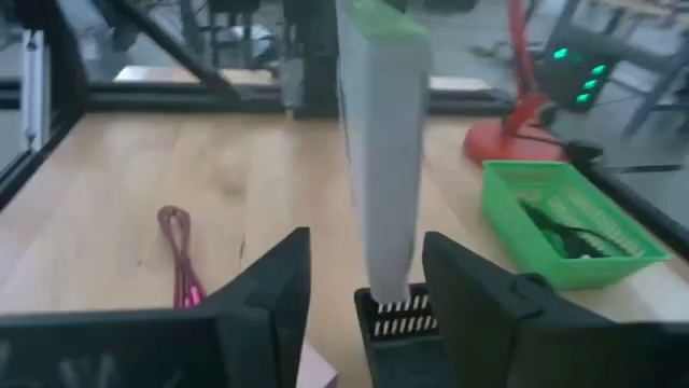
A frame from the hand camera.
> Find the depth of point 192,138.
0.482 meters.
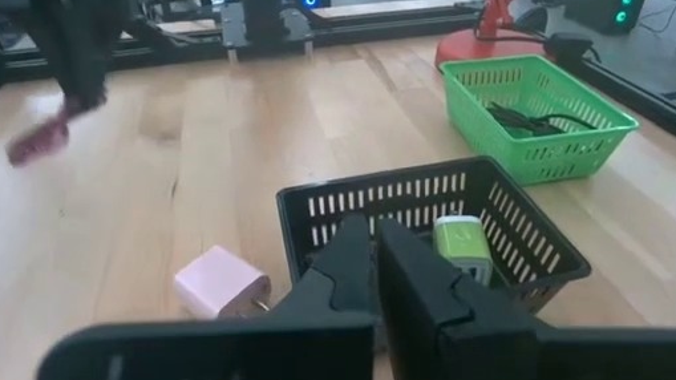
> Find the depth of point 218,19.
0.709 meters.
